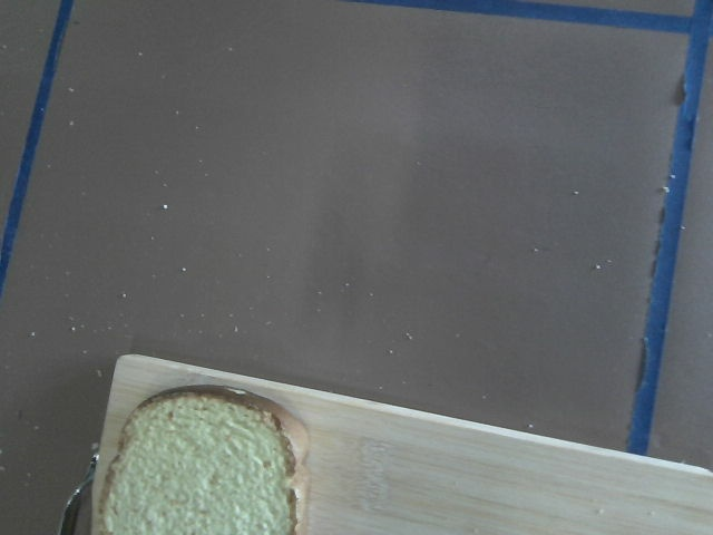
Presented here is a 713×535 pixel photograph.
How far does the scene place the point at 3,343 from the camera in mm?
345

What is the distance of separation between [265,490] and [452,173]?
0.206m

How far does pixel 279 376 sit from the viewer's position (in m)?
0.312

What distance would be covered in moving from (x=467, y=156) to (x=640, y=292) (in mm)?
122

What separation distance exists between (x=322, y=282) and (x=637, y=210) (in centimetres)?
18.4

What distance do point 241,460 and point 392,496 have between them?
84mm

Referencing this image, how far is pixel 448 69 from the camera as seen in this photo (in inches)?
12.24

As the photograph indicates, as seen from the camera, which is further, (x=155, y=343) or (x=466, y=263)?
(x=155, y=343)

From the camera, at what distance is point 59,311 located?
340mm

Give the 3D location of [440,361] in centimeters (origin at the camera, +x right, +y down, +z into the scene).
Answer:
(4.8, 5.5, 29.8)

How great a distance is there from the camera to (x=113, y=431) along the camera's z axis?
0.310m

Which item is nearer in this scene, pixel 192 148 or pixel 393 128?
pixel 393 128

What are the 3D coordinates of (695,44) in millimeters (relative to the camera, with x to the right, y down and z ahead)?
(191, -125, 289)

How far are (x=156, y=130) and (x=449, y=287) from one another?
0.216 meters

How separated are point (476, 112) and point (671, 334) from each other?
0.165 m

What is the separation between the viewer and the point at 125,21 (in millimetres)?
352

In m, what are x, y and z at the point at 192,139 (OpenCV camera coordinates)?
(-0.108, -0.082, 0.336)

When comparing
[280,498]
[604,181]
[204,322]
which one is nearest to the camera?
[280,498]

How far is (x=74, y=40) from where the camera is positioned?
0.357 metres

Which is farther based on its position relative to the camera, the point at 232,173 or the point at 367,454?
the point at 232,173

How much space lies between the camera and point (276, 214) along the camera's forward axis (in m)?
0.322

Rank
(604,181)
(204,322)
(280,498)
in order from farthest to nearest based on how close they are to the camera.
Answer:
(204,322) > (604,181) > (280,498)

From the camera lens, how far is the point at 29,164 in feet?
1.162
